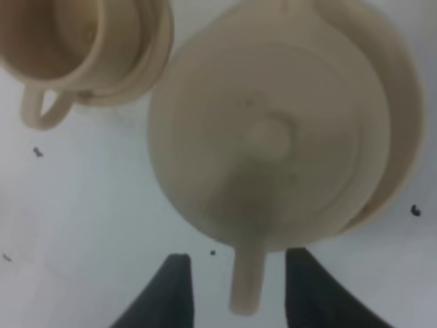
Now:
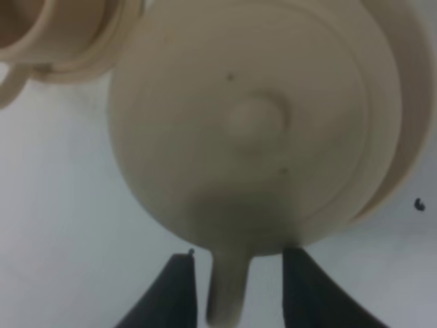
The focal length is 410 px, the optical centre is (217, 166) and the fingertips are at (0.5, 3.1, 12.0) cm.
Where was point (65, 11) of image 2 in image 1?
[110, 47]
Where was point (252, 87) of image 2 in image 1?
[265, 110]
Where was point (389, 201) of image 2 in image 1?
[389, 207]
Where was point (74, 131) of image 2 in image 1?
[112, 147]
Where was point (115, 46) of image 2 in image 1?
[148, 75]
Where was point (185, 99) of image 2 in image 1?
[211, 119]
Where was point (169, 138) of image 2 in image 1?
[198, 151]
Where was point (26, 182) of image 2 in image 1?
[68, 192]
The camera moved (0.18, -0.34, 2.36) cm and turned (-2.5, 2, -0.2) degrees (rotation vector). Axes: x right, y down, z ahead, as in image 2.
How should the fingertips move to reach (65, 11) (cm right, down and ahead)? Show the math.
Same point in image 1: (110, 47)
Lens distortion: small
With the camera's turn undone = (110, 47) rotated by (2.5, -2, 0.2) degrees = (93, 26)
Parallax in x = 93 - 65 = 28 px
Pixels from centre = 93 - 217 = -124 px
Depth = (focal length × move right - pixels from centre × move ahead) / parallax = (410 × 0.18 - (-124) × 2.36) / 28 = (73.8 - (-292.64)) / 28 = 366.44 / 28 = 13.1 cm
Right of the camera = (x - centre x) × depth / focal length = (65 - 217) × 13.1 / 410 = -4.9 cm
Down from the camera = (y - centre y) × depth / focal length = (11 - 166) × 13.1 / 410 = -5.0 cm
From the fingertips = (right, down, depth) - fingertips = (-4.9, -5.0, 13.1) - (0.5, 3.1, 12.0) = (-5.4, -8.1, 1.1) cm
Between the fingers? no
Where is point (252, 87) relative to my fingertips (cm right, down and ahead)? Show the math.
Same point in image 1: (265, 110)
Lens distortion: small
With the camera's turn undone = (265, 110) rotated by (2.5, -2, 0.2) degrees = (251, 92)
Parallax in y = 92 - 87 = 5 px, too small to triangulate
Depth ≈ 10.6 cm
Right of the camera = (x - centre x) × depth / focal length = (252 - 217) × 10.6 / 410 = 0.9 cm
Down from the camera = (y - centre y) × depth / focal length = (87 - 166) × 10.6 / 410 = -2.0 cm
From the fingertips = (right, down, depth) - fingertips = (0.9, -2.0, 10.6) - (0.5, 3.1, 12.0) = (0.4, -5.1, -1.4) cm
Between the fingers? no
